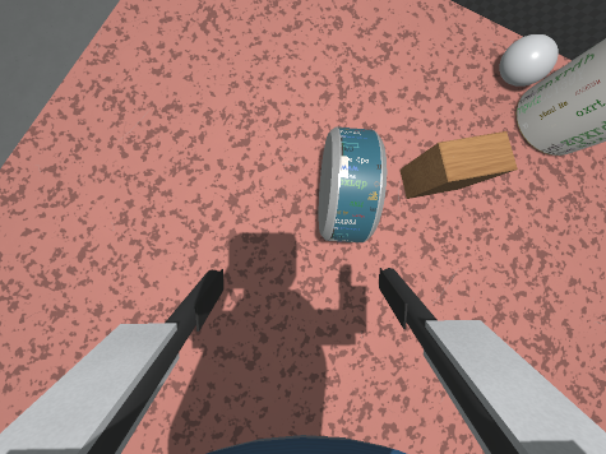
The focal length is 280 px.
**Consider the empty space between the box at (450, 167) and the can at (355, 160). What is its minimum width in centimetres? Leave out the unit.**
4

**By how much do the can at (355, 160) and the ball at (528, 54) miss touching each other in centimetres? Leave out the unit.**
16

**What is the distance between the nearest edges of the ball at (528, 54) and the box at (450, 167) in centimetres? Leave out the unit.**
9

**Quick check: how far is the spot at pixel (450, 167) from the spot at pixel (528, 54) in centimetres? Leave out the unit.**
15

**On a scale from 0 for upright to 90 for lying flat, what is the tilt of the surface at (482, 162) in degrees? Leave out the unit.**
90

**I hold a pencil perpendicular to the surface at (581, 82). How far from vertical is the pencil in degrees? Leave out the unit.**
90

